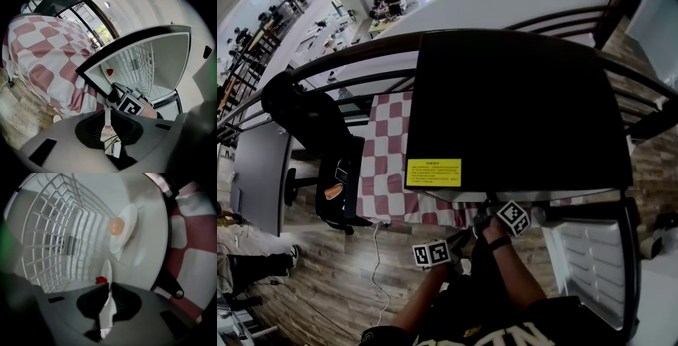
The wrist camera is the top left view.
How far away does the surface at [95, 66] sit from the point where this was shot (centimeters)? 13.0cm
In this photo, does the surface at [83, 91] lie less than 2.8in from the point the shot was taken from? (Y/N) N
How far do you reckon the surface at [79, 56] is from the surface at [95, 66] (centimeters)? 15.4cm
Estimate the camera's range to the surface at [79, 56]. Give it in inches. 8.1in
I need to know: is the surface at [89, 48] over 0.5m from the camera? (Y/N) N
